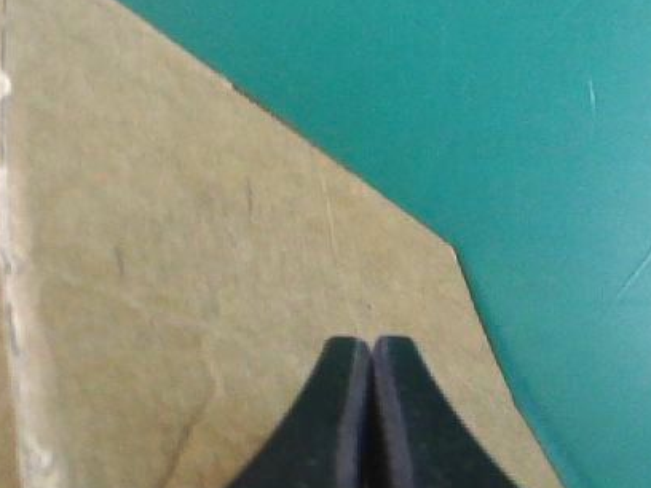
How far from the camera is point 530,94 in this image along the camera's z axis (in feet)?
0.895

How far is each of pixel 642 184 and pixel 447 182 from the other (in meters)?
0.069

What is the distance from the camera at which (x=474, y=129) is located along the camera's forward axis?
0.927 ft

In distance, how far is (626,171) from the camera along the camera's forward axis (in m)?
0.248

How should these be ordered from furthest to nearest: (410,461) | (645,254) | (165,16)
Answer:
(165,16) → (645,254) → (410,461)

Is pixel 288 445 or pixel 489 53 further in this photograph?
pixel 489 53

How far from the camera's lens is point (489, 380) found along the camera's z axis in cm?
24.2

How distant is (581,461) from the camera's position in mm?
239

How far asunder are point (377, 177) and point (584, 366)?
0.344 ft

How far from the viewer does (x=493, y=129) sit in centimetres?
27.8

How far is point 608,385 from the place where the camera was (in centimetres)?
23.9

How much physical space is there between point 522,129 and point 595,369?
85mm

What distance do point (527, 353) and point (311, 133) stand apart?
5.08 inches

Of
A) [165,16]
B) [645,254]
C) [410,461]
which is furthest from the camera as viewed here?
[165,16]

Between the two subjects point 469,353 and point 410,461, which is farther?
point 469,353

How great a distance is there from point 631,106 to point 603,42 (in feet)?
0.085

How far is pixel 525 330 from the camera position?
25.7cm

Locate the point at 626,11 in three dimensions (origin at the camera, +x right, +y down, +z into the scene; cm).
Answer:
(10.1, -7.8, 25.8)

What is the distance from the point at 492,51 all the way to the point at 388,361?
204 millimetres

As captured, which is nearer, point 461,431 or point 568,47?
point 461,431

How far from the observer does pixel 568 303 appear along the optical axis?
0.822 feet

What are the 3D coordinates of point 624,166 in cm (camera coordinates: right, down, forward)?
(9.6, -2.5, 24.8)

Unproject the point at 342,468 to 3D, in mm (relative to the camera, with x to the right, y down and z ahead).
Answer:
(2, 23, 84)
